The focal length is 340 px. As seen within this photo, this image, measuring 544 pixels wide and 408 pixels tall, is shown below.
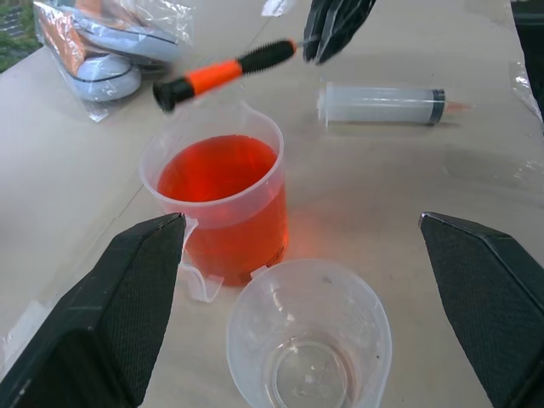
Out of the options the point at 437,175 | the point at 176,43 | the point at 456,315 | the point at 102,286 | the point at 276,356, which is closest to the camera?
the point at 102,286

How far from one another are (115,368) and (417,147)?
322mm

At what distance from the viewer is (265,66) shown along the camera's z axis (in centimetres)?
18.7

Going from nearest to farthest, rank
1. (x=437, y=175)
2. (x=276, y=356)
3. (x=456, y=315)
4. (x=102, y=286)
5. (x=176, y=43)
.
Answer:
(x=102, y=286)
(x=456, y=315)
(x=276, y=356)
(x=437, y=175)
(x=176, y=43)

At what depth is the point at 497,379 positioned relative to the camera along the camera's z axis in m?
0.07

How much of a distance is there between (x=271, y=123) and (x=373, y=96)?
0.569 ft

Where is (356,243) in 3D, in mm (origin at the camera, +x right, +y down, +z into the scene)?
(65, 28, 260)

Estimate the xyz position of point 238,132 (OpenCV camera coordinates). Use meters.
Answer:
(-0.023, -0.053, 0.237)

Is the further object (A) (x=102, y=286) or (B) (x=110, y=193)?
(B) (x=110, y=193)

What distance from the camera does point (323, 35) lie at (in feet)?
0.66

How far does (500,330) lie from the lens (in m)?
0.07

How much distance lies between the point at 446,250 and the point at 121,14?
0.46 meters

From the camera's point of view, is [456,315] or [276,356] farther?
[276,356]

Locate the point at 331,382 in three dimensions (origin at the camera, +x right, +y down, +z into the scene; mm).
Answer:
(35, 104, 201)

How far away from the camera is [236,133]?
0.24m

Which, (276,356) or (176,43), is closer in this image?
(276,356)

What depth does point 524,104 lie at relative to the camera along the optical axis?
349 millimetres

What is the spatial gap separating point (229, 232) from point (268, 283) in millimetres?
40

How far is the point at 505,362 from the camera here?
0.06m

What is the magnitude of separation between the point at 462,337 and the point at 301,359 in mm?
145

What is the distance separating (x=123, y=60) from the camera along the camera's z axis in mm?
407

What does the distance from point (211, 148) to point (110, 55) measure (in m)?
0.26

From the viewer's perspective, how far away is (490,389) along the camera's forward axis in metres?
0.07
